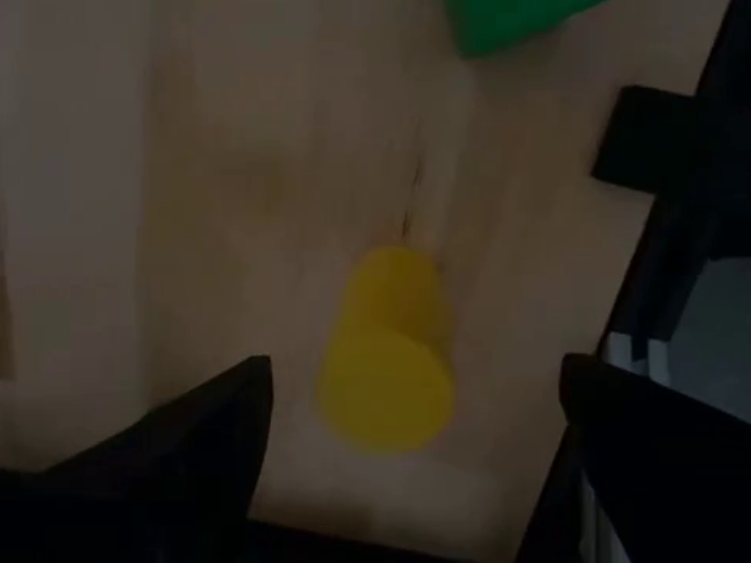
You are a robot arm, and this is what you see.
How far should the end effector advance along its axis to be level with the green block @ (493, 24), in centimeters?

2.1 cm

What is the vertical displacement of the green block @ (493, 24) from the gripper axis in the end effector's frame, in centimeters?

Up by 7.1 cm

How far sideways must you move the gripper to be aligned with the green block @ (493, 24), in centimeters?

Right by 1.5 cm

lateral offset of the yellow block @ (387, 388) from the gripper fingers, in centimeters?

Left by 0.7 cm

